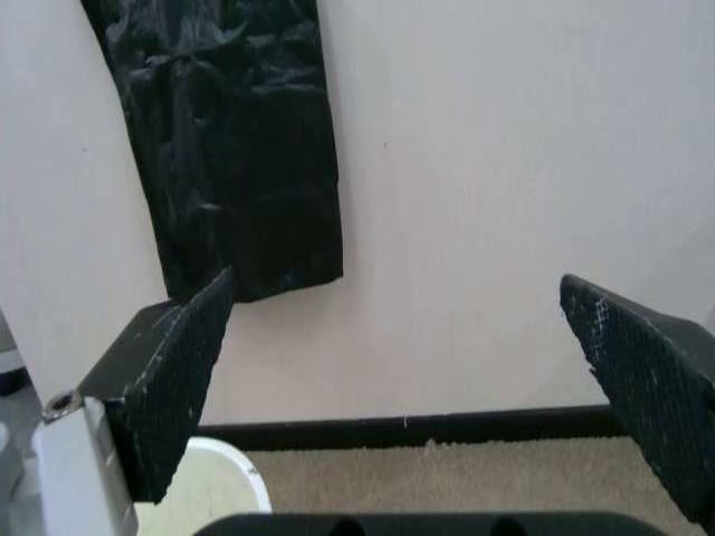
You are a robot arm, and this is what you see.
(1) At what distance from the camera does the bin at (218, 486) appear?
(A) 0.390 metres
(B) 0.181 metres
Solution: A
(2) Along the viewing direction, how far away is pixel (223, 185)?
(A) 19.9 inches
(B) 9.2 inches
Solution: A
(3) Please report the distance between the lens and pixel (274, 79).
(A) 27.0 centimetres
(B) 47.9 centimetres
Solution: B
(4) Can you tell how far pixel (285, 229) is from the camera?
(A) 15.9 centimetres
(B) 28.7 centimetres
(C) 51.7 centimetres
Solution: C
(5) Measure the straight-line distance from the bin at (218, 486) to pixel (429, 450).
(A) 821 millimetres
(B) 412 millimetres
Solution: B
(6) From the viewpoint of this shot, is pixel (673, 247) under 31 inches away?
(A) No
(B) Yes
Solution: B
